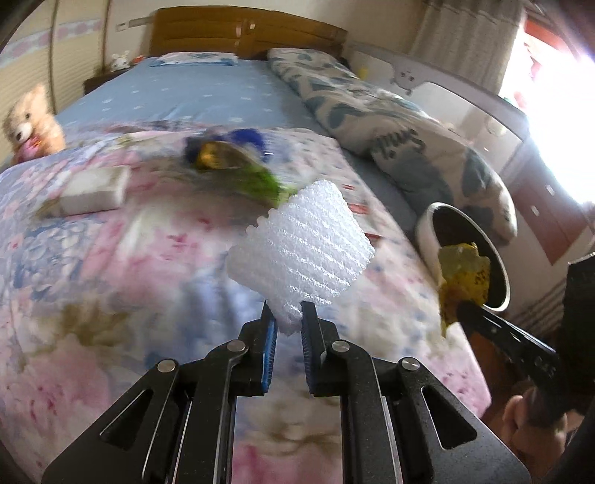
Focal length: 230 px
Estimate depth: the flowered quilt at (111,282). Round it. Use a full sentence.
=> The distance between the lens and the flowered quilt at (111,282) is 14 cm.
Between the point at (241,430) and the point at (113,177), which is nearer the lens? Use a full sentence.
=> Of the point at (113,177) and the point at (241,430), the lower depth value goes to the point at (241,430).
Using depth, how far is the point at (241,430) from the flowered quilt at (111,282)? Round it. Use a full sentence.
=> The point at (241,430) and the flowered quilt at (111,282) sit about 15 cm from each other.
